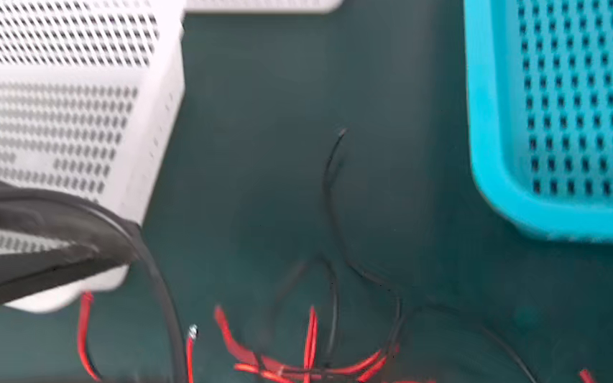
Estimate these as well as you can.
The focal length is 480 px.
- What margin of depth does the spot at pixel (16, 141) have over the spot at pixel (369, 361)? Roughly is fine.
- Looks like 108 mm.
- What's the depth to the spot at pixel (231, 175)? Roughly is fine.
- Looks like 393 mm.
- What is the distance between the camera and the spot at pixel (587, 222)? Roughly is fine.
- Roughly 242 mm.
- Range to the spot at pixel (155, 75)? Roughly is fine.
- 310 mm.
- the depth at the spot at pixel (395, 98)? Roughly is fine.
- Close to 403 mm.
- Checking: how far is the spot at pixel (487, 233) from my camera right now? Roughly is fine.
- The spot at pixel (487, 233) sits about 352 mm away.
